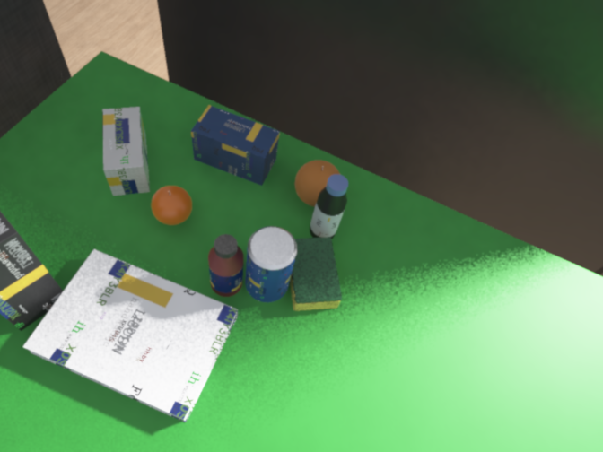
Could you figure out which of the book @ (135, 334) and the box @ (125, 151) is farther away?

box

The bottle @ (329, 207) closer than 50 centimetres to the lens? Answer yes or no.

No

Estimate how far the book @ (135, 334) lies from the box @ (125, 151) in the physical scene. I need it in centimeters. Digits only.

28.6

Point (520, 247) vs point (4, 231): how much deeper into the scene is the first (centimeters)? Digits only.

31.0

